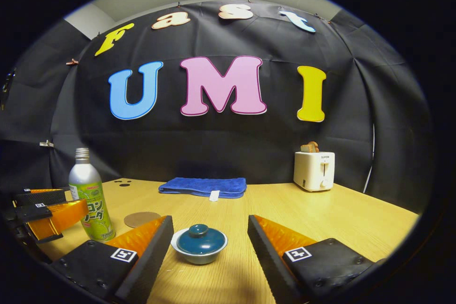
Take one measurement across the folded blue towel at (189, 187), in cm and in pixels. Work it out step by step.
Real size ~ 36.0 cm
Edges: (158, 187), (246, 188)
Apparent size = sqrt((246 - 158)**2 + (188 - 187)**2) = 88 px
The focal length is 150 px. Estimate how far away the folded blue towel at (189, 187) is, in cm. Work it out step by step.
Depth = focal length * real size / apparent size = 150 * 36.0 / 88 = 61.4 cm
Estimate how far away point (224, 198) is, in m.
0.53
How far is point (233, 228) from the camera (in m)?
0.29
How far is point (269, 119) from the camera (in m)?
0.62
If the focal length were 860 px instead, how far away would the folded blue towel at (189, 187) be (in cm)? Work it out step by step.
Depth = focal length * real size / apparent size = 860 * 36.0 / 88 = 351.8 cm
